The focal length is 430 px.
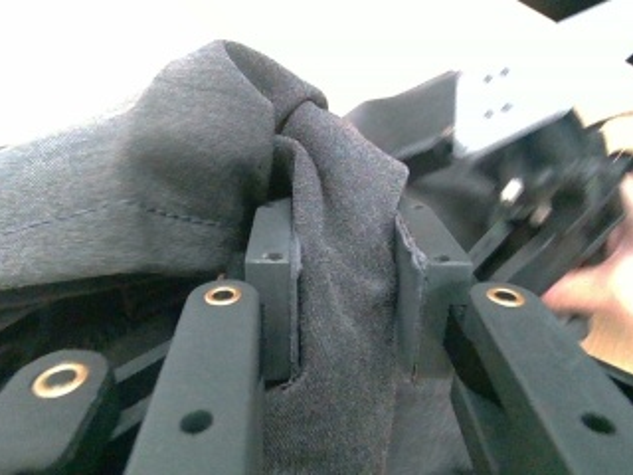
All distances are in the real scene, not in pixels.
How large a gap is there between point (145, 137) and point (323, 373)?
0.07 m

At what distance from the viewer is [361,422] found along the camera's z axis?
0.307 ft

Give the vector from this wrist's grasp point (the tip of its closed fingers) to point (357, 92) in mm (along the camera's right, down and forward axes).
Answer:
(25, -122, 243)

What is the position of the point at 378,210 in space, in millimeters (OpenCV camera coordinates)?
(16, -7, 111)

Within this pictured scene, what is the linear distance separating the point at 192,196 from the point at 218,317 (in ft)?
0.14

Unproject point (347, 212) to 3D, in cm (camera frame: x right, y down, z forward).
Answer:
(0.8, -0.6, 10.9)

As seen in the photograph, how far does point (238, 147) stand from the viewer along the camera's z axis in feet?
0.36

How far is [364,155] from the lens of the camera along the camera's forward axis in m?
0.12

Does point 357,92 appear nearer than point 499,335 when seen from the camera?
No

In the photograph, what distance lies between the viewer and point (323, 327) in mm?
95

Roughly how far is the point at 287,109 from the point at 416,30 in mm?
341

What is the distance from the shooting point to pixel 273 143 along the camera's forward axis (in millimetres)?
116

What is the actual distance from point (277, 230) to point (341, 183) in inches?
1.04

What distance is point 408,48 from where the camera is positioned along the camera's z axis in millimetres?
391

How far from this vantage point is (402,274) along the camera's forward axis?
9.8 cm

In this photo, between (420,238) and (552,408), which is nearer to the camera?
(552,408)

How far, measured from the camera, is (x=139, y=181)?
10.0cm

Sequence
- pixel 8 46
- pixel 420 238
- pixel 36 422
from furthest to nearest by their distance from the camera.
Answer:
pixel 8 46
pixel 420 238
pixel 36 422

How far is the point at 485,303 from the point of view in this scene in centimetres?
7.7

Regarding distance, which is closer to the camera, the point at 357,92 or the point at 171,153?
the point at 171,153

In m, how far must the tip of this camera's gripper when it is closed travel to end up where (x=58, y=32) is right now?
0.36

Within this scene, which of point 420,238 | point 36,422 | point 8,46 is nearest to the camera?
point 36,422

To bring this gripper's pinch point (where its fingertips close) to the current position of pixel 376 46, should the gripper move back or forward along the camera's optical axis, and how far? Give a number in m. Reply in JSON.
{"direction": "forward", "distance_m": 0.275}

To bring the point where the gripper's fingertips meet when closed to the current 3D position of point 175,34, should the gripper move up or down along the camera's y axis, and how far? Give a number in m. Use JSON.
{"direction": "up", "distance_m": 0.173}

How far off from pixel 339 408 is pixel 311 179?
0.179 feet

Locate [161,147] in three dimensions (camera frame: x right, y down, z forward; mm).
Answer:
(-36, -21, 100)

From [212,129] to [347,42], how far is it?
1.051ft
